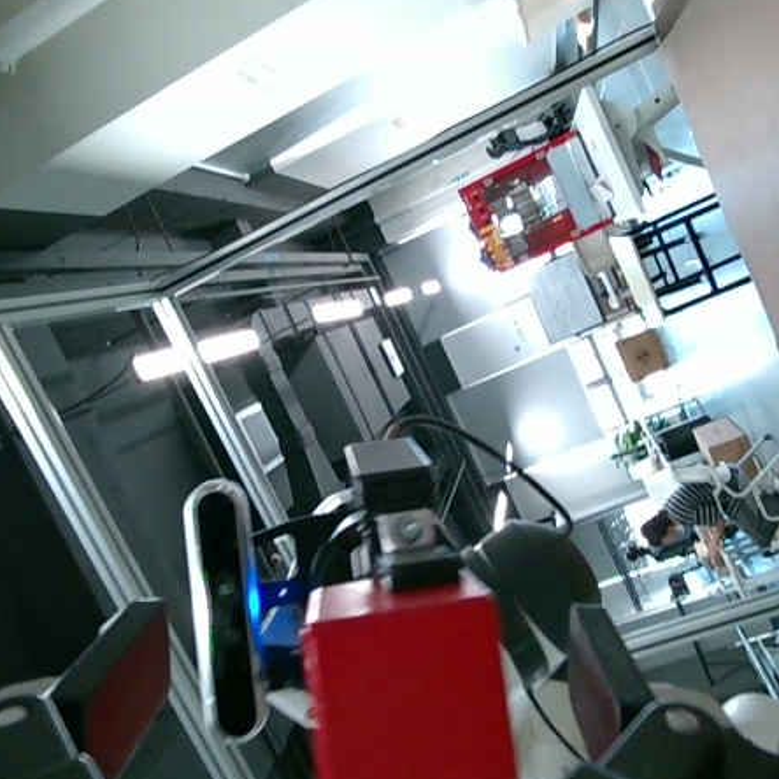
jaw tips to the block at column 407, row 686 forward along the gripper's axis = 2.5 centimeters
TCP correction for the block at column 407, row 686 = 0.8 centimeters right, 3.3 centimeters down
